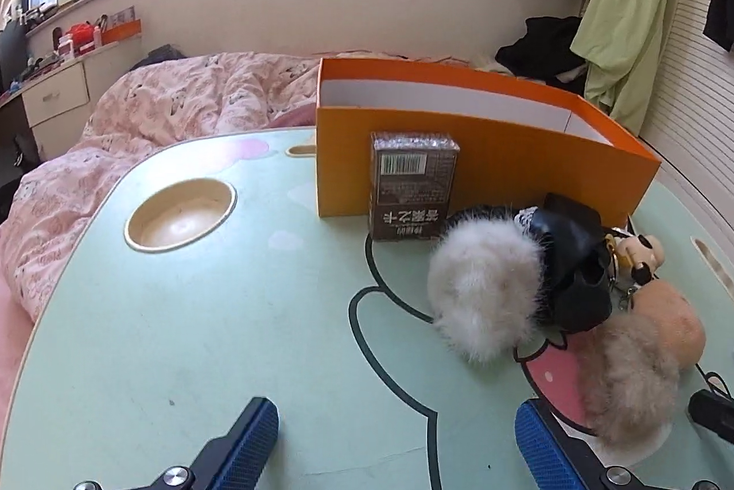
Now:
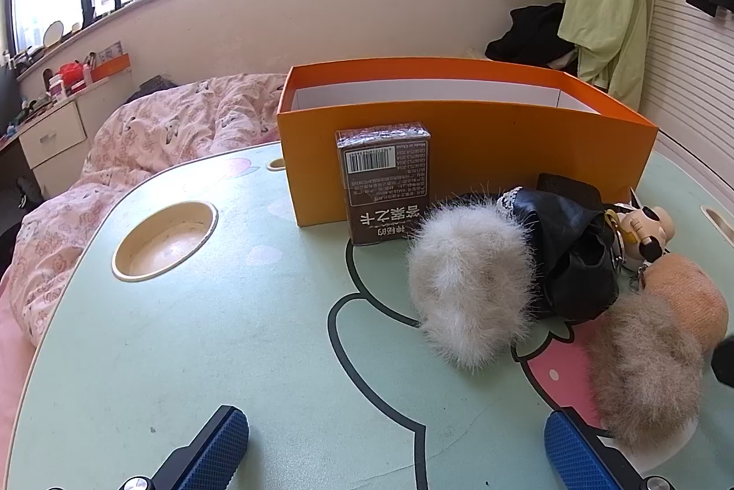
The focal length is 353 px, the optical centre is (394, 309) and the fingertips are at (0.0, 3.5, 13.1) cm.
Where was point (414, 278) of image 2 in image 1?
[434, 278]
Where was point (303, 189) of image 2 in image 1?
[329, 182]
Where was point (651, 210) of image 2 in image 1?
[645, 238]
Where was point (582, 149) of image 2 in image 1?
[590, 174]
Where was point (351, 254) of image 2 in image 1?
[370, 249]
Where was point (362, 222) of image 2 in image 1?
[385, 220]
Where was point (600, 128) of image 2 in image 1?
[611, 158]
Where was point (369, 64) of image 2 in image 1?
[401, 67]
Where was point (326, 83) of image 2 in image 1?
[356, 79]
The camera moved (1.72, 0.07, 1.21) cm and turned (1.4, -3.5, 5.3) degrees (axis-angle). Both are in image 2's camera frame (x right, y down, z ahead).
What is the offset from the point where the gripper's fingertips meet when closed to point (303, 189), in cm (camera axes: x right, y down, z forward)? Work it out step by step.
Match in image 1: (329, 182)
Lens distortion: small
Corrected for the turn = (329, 182) rotated by (-1.4, 3.5, -5.3) degrees = (341, 198)
Parallax in x = 341 − 303 = 38 px
Pixels from centre = 341 − 394 = -53 px
Depth = (focal length × move right − pixels from centre × move ahead) ÷ parallax = (353 × 1.72 − (-53) × 1.21) ÷ 38 = (607.16 − (-64.13)) ÷ 38 = 671.29 ÷ 38 = 17.7 cm
Right of the camera ≈ -4.9 cm
Down from the camera ≈ -6.4 cm
From the fingertips = (right, down, depth) − fingertips = (-4.9, -6.4, 17.7) − (0.0, 3.5, 13.1) = (-4.9, -9.9, 4.6) cm
Is that point where the fingertips would close? no
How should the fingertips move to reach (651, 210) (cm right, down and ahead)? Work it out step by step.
Match in image 1: (645, 238)
Lens distortion: significant, but it mostly cancels in the depth
Corrected for the turn = (645, 238) rotated by (-1.4, 3.5, -5.3) degrees = (670, 219)
Parallax in x = 670 − 651 = 19 px
Pixels from centre = 670 − 394 = 276 px
Depth = (focal length × move right − pixels from centre × move ahead) ÷ parallax = (353 × 1.72 − 276 × 1.21) ÷ 19 = (607.16 − 333.96) ÷ 19 = 273.2 ÷ 19 = 14.4 cm
Right of the camera ≈ 13.4 cm
Down from the camera ≈ -5.2 cm
From the fingertips = (right, down, depth) − fingertips = (13.4, -5.2, 14.4) − (0.0, 3.5, 13.1) = (13.4, -8.7, 1.3) cm
Is that point where the fingertips would close? no
